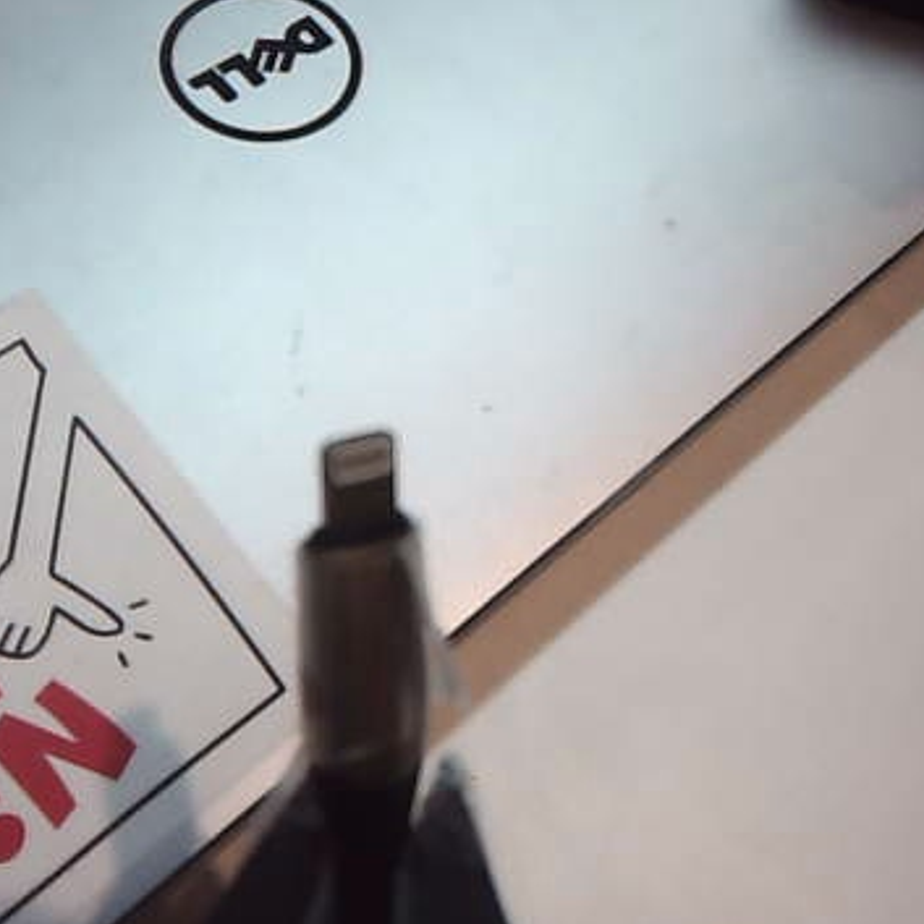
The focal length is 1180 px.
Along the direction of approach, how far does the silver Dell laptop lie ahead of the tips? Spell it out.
one hundred sixty-eight millimetres
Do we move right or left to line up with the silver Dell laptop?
left
